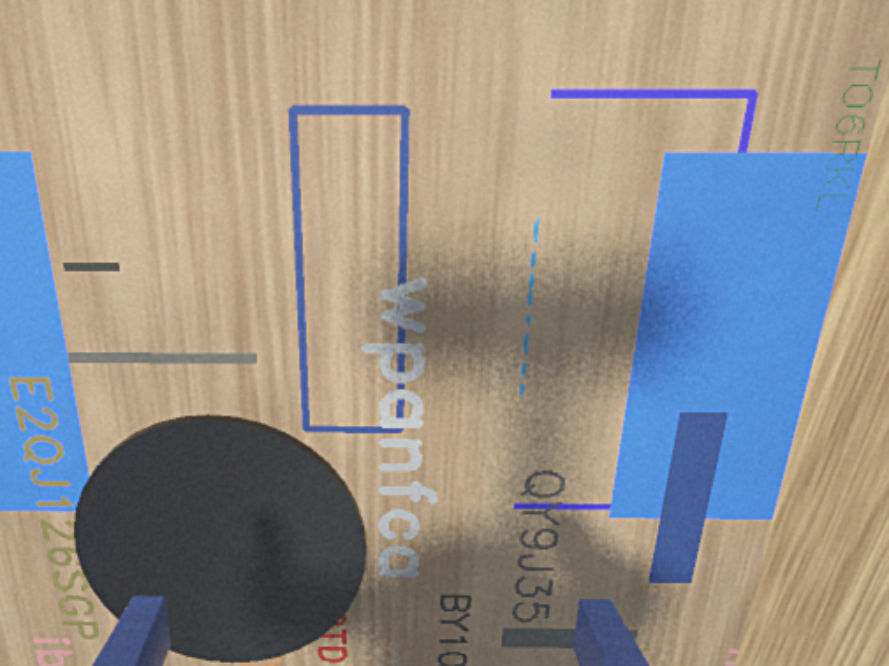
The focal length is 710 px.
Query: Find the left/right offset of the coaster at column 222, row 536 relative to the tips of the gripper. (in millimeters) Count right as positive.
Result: -47
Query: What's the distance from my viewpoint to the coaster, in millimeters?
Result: 220
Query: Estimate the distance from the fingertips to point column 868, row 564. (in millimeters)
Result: 179
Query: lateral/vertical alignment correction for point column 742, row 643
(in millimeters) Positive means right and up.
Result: [123, -75]
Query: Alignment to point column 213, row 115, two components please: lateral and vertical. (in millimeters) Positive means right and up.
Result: [-39, 91]
